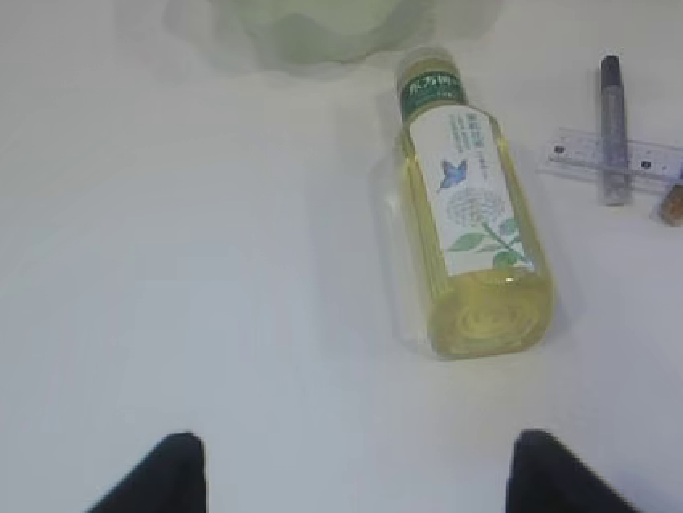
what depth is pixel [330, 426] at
39.0 cm, roughly.
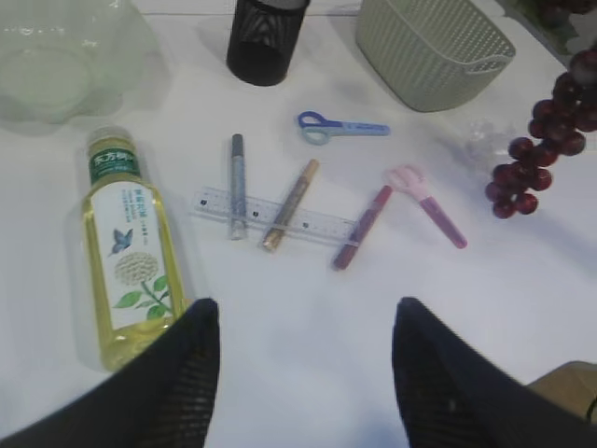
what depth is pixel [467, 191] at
56.3 cm, roughly.
